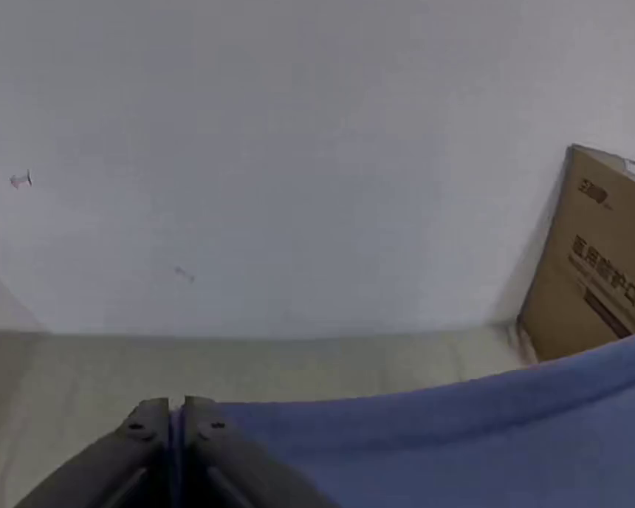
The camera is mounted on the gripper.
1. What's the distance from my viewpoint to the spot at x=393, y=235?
About 94.4 centimeters
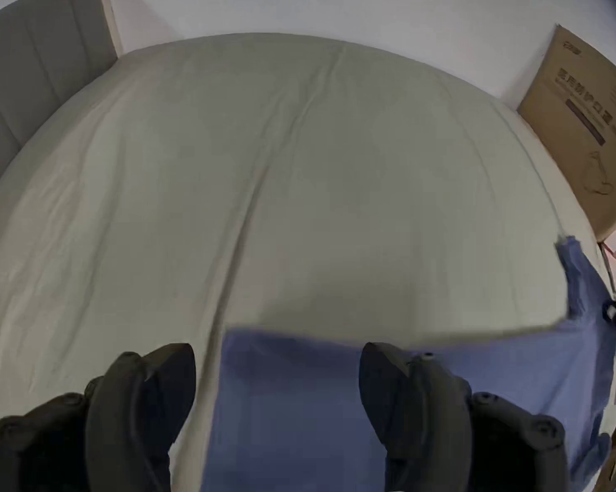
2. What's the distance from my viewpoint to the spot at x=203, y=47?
About 41.1 centimeters
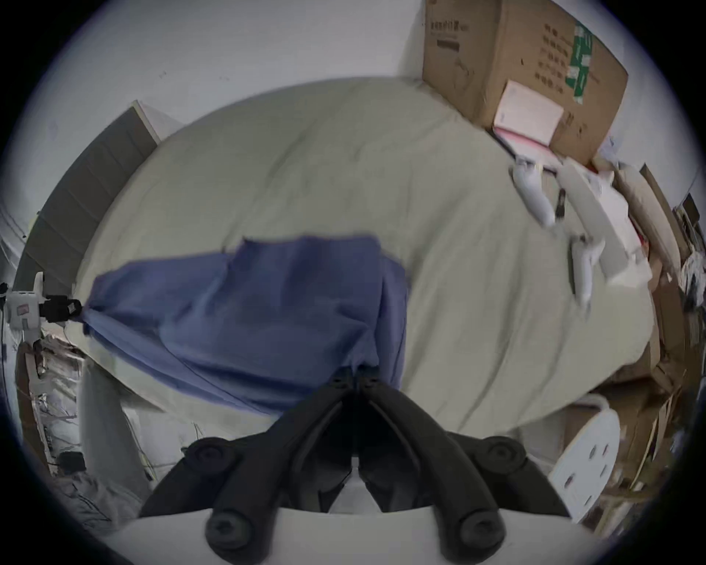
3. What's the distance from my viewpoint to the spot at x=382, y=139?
About 32.6 centimeters
